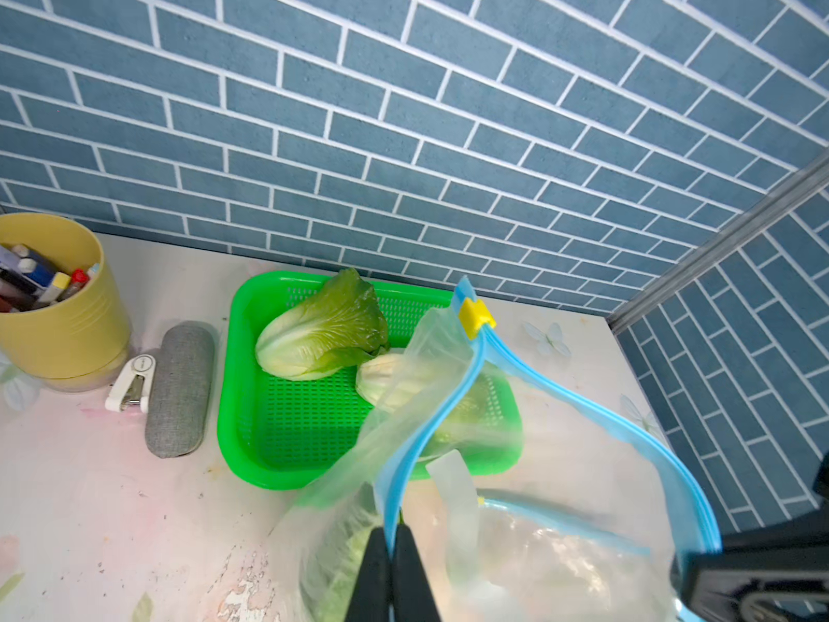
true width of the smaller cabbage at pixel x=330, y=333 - 3.8 inches
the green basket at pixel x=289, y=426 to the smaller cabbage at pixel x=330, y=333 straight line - 5.2 inches
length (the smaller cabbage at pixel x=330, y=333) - 6.5 inches
